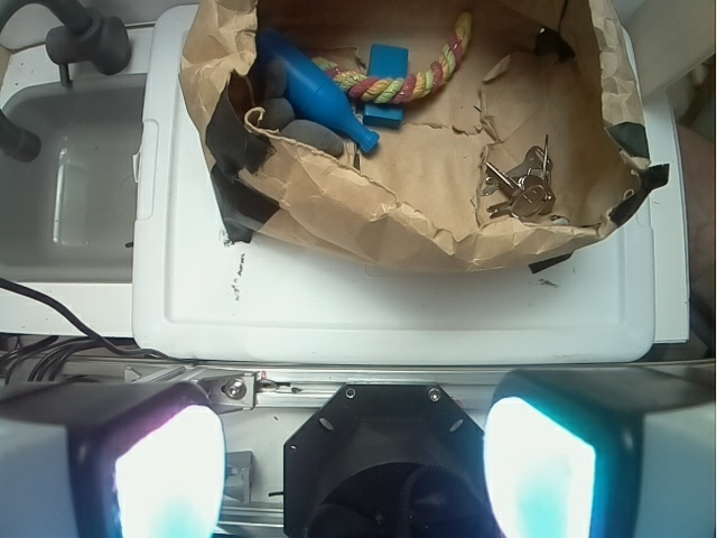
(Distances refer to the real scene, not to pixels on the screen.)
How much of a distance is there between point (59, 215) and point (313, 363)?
9.55 inches

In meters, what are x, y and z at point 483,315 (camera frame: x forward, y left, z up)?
(0.275, -0.107, -0.031)

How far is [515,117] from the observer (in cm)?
28.8

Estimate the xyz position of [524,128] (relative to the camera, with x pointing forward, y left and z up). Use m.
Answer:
(0.288, -0.147, 0.117)

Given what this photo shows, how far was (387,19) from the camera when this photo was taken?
0.288 meters

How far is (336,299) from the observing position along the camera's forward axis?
0.278 metres

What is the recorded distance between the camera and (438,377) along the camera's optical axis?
273 mm

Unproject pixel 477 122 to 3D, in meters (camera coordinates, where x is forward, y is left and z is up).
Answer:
(0.291, -0.110, 0.122)

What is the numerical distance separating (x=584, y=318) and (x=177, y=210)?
1.066 feet

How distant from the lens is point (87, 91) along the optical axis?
299 mm

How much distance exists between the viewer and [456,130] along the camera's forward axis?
29.0 cm

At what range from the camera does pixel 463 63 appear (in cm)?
29.4

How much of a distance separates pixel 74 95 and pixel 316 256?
256 millimetres

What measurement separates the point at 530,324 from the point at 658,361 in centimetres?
11.7

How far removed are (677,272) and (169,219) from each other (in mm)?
410

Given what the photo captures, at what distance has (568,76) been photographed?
0.269 m

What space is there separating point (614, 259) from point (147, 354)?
37.2cm

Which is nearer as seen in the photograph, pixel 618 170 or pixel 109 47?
pixel 618 170

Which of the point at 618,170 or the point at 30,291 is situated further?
the point at 30,291

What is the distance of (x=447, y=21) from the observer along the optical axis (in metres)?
0.284

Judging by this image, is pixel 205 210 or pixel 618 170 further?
pixel 205 210
